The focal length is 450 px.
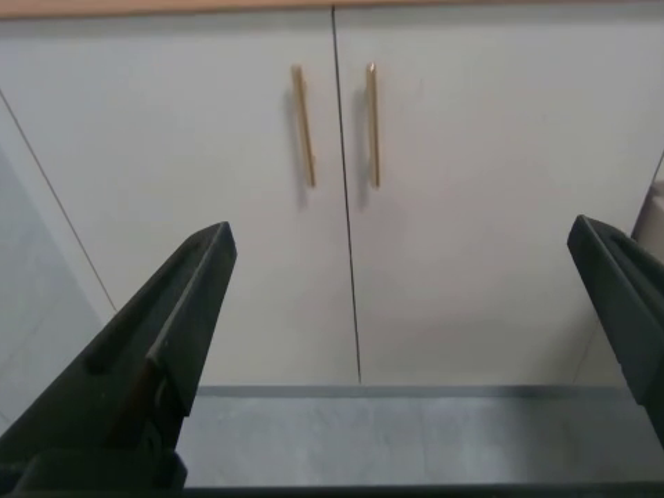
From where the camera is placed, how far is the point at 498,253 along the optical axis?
2.081 ft

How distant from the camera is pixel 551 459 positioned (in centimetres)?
80.9

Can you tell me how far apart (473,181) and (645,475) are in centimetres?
67.0

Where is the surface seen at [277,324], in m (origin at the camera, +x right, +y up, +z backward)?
(-0.087, -0.125, -0.760)

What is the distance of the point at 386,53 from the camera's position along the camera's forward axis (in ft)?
1.584

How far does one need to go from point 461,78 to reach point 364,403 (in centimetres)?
67.3

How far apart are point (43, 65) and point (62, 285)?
31.8 cm

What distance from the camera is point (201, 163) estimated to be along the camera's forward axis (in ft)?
1.929

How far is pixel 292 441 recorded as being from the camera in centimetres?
88.5

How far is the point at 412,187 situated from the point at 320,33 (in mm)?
213

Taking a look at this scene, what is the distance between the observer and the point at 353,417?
0.909 m

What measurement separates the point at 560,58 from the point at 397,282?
1.199 ft

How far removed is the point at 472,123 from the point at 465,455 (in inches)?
24.71

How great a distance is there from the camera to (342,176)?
22.84 inches

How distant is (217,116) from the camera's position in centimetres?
54.7

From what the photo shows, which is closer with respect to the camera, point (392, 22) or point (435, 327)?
point (392, 22)

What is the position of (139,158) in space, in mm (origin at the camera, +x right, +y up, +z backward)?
(-239, 113, -591)

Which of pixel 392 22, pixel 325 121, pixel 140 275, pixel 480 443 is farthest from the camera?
pixel 480 443

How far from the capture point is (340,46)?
1.583ft

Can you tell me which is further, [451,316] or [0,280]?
[451,316]

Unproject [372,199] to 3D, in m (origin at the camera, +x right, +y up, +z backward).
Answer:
(0.056, 0.065, -0.598)

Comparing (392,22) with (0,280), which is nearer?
(392,22)

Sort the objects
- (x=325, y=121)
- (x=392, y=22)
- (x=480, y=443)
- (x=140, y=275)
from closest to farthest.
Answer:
(x=392, y=22) → (x=325, y=121) → (x=140, y=275) → (x=480, y=443)
